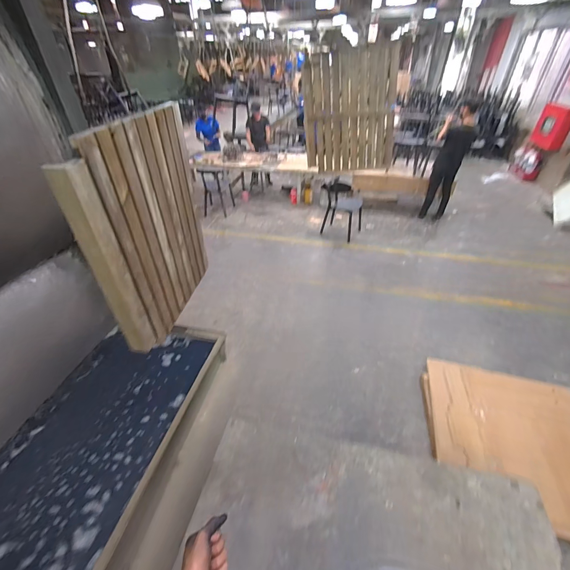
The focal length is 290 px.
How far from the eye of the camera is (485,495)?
4.352 feet

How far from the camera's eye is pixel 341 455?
1474 mm

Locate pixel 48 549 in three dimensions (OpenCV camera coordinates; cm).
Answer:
(-112.2, 125.5, 139.2)

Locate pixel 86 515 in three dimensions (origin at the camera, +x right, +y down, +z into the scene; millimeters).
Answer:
(-997, 1158, 1475)

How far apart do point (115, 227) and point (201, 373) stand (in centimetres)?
156.7

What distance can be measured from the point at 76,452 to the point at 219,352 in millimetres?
1055

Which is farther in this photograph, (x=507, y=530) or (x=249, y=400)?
(x=249, y=400)

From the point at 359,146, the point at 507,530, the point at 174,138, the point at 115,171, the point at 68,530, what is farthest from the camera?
the point at 359,146

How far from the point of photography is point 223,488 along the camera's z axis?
1317mm

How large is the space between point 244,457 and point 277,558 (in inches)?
15.37

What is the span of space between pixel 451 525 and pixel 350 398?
1.134 m

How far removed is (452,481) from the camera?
53.12 inches

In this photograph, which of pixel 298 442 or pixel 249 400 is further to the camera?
pixel 249 400

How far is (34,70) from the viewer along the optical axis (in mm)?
1416

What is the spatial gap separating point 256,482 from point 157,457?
28.14 inches

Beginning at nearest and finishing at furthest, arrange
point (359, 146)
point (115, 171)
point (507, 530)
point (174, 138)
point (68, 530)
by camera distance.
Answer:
1. point (115, 171)
2. point (174, 138)
3. point (507, 530)
4. point (68, 530)
5. point (359, 146)

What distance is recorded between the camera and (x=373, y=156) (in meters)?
2.246

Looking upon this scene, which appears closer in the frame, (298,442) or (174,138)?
(174,138)

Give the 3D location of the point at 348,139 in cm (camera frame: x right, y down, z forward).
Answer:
(48.0, -109.4, 220.4)

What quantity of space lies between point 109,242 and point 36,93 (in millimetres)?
1241

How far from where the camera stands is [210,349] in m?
2.283

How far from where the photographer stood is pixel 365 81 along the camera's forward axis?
6.567 ft

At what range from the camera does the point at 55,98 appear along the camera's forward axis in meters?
1.494
